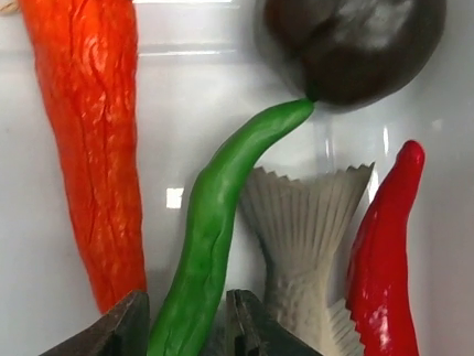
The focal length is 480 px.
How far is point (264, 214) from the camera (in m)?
0.180
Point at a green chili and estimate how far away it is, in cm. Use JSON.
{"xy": [193, 297], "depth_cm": 17.7}
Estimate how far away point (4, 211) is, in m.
0.178
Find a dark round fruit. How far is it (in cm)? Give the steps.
Location: (349, 29)
Edges: (256, 42), (438, 42)
Size in pixels = 438 − 256 = 182 px
Actual size ≈ 5.8 cm
Depth = focal length × actual size ÷ size in pixels = 480 × 5.8 ÷ 182 = 15.3 cm
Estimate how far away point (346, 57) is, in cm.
14.9
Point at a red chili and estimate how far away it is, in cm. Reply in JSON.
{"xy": [378, 288], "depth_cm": 18.2}
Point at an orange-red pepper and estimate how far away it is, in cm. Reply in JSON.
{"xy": [76, 7], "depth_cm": 14.5}
